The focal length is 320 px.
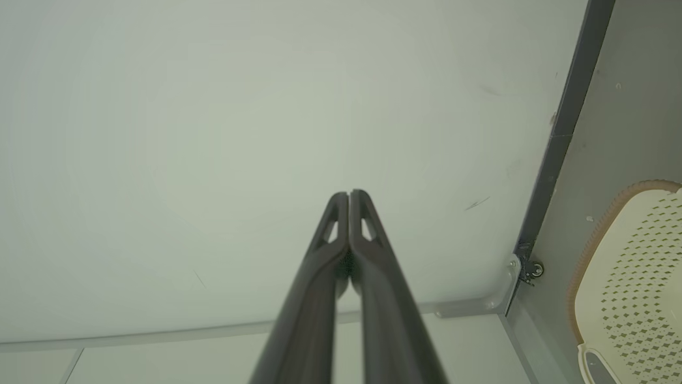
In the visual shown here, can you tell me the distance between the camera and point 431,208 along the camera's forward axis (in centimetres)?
72.4

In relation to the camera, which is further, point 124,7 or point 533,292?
point 533,292

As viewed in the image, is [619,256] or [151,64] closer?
[619,256]

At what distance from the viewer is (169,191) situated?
637 mm

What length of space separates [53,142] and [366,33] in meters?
0.580

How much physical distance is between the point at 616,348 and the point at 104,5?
2.882 feet

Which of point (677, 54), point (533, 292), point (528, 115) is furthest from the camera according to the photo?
point (533, 292)

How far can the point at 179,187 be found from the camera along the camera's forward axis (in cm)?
63.4

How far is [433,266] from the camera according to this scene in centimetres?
83.9

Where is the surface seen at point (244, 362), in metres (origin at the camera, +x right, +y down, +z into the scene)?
(-0.250, 0.440, 0.826)

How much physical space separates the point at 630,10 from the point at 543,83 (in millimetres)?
149

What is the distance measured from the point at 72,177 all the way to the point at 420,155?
26.56 inches

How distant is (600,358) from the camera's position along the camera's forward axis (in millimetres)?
450

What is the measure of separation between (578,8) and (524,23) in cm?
8.7

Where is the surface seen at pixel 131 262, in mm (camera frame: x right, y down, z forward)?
(-490, 164, 737)

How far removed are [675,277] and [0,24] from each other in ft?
3.410

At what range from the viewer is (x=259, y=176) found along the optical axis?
636 millimetres

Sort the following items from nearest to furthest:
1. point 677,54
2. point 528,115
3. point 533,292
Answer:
point 677,54, point 528,115, point 533,292

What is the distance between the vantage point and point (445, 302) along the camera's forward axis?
2.970ft

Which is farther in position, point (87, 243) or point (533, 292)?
point (533, 292)

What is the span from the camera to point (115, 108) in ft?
1.736

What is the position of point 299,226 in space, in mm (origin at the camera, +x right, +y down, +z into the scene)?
(-93, 76, 725)

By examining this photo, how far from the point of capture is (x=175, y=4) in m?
0.448
